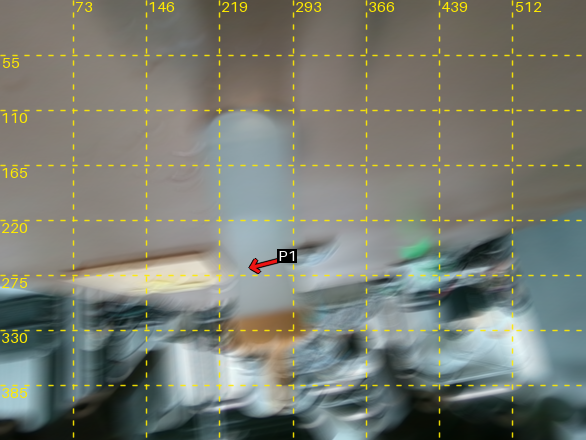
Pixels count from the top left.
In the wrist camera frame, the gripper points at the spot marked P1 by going up.
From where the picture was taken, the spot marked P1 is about 22 cm away.
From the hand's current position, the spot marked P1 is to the left.
